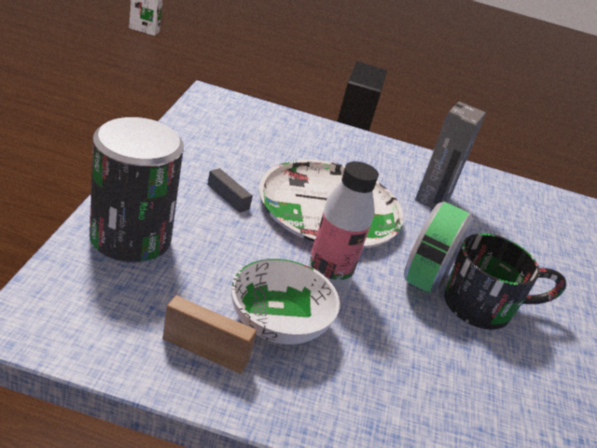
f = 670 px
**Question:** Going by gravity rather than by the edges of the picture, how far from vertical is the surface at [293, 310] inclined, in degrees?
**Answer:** 90

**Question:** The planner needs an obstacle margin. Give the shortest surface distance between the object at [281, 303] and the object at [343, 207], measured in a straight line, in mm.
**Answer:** 20

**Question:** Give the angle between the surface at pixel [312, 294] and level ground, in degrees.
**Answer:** 54

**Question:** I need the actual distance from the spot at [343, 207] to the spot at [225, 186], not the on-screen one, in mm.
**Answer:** 170

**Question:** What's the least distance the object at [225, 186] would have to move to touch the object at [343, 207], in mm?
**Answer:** 97

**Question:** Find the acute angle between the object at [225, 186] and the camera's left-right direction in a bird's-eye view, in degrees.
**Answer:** 48

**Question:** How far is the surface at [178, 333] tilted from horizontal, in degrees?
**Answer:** 90

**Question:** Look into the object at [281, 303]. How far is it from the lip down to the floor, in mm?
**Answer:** 29

